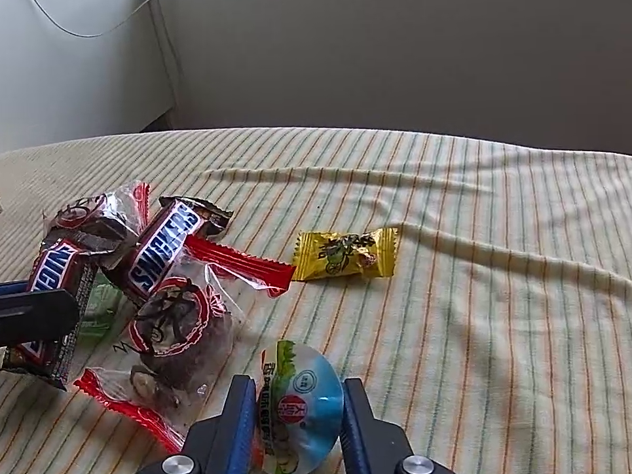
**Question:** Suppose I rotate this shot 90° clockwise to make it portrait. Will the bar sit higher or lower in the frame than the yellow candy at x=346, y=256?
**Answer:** Higher

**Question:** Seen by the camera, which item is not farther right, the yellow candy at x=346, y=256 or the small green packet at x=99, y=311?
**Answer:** The small green packet

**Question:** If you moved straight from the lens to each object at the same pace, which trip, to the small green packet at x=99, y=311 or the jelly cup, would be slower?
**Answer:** The small green packet

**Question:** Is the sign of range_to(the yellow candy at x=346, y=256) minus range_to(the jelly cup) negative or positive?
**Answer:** Positive

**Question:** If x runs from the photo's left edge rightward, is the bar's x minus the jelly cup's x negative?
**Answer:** Yes

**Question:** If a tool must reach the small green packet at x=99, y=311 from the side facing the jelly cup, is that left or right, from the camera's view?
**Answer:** Right

